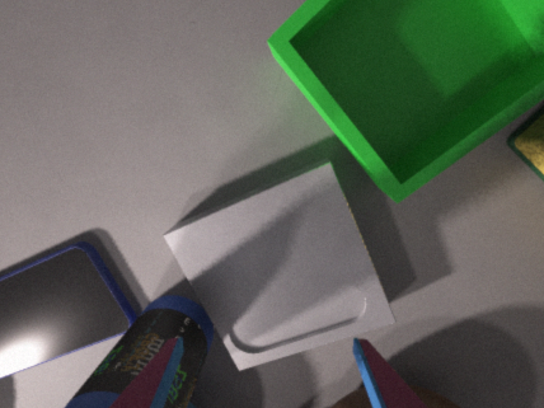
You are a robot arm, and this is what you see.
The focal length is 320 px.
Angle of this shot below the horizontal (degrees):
74°
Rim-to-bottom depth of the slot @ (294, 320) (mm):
3mm
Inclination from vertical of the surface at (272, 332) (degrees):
90°
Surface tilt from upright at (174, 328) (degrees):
0°
